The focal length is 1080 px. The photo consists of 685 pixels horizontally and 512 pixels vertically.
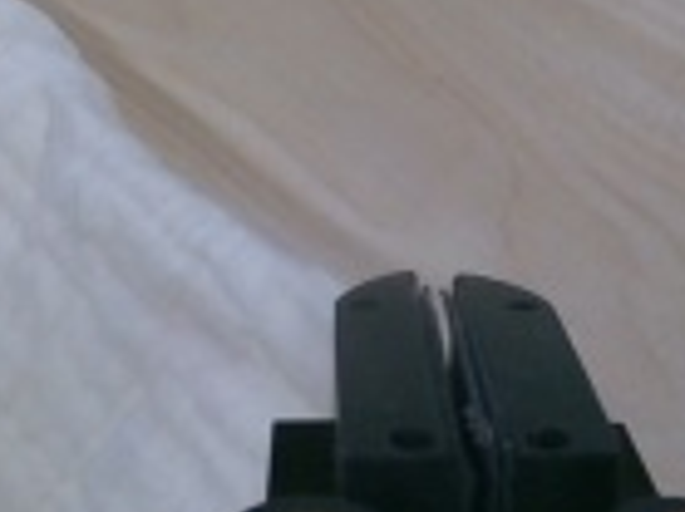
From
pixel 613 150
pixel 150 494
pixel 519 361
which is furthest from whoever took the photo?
pixel 613 150

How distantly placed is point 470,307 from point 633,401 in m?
0.060

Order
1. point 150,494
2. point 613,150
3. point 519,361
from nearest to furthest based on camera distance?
point 519,361 < point 150,494 < point 613,150

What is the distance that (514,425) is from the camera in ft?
0.260

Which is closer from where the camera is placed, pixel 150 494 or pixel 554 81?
pixel 150 494

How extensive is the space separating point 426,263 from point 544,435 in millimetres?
92

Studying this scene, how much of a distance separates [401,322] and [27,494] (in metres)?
0.079

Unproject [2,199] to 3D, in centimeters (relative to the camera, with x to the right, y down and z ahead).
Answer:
(-6.1, -1.0, 19.4)

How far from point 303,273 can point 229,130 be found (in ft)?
0.128

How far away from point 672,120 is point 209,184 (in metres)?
0.079

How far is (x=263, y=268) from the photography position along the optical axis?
0.173m

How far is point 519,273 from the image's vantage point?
16.5 centimetres

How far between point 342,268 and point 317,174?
22 millimetres

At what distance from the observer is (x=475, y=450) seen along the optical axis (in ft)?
0.264

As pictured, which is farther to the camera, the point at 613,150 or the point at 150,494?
the point at 613,150

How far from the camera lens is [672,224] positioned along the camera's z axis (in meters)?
0.165

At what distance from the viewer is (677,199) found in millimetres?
167

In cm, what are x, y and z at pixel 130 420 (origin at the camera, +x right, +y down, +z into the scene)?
(-3.1, 2.4, 15.6)

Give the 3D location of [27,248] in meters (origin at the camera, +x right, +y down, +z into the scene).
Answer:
(-0.054, -0.001, 0.184)

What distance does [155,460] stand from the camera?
0.148 m

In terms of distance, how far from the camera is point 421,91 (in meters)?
0.194

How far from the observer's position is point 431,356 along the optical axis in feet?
0.292
